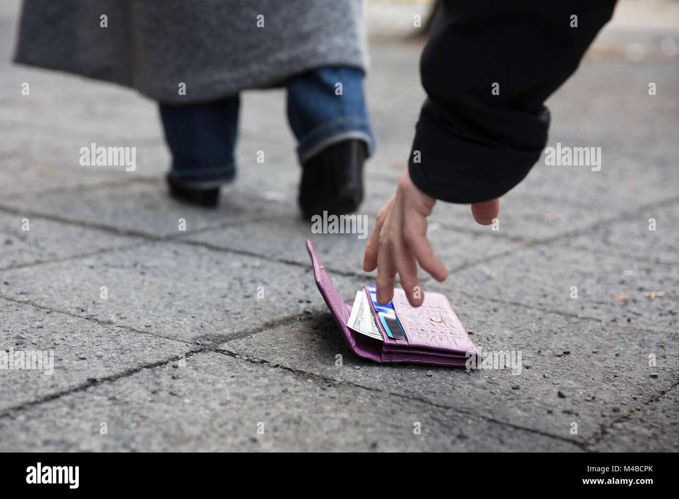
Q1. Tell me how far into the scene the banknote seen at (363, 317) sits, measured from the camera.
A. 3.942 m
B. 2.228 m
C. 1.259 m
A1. C

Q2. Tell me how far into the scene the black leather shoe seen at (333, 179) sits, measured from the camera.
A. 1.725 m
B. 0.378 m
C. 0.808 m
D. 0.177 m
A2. A

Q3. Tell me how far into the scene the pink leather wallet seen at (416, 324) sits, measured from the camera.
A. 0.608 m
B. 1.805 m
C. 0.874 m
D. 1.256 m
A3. D

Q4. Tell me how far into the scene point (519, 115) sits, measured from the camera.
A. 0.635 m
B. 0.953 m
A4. B

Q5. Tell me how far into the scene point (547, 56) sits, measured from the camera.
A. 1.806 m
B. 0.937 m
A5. B

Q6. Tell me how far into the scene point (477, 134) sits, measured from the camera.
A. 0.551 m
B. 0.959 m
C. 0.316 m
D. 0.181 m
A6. B

